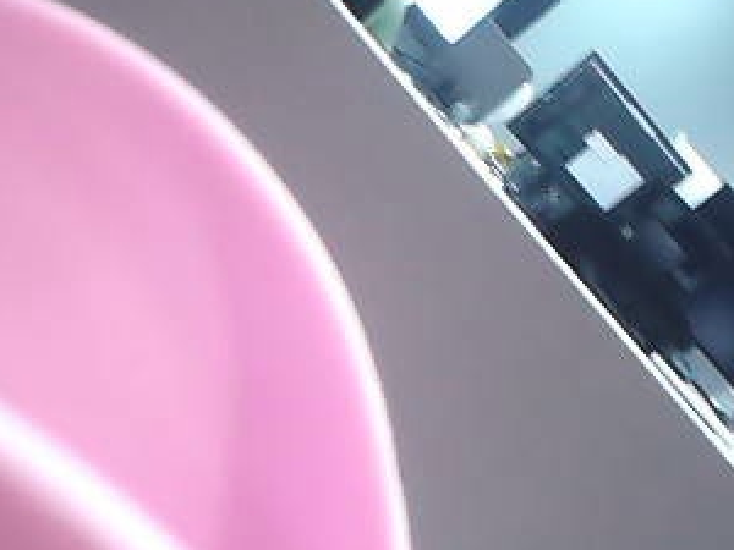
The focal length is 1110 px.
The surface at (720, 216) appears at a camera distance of 343 centimetres.
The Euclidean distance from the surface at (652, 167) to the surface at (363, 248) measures 309 centimetres.
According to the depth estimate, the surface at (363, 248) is 55 centimetres from the camera.
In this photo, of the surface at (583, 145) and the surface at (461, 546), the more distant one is the surface at (583, 145).
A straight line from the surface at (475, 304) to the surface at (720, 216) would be 306 centimetres long.
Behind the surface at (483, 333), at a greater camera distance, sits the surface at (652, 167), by 294 centimetres.
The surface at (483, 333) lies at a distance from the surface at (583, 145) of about 308 centimetres.
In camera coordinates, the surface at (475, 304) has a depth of 55 centimetres.
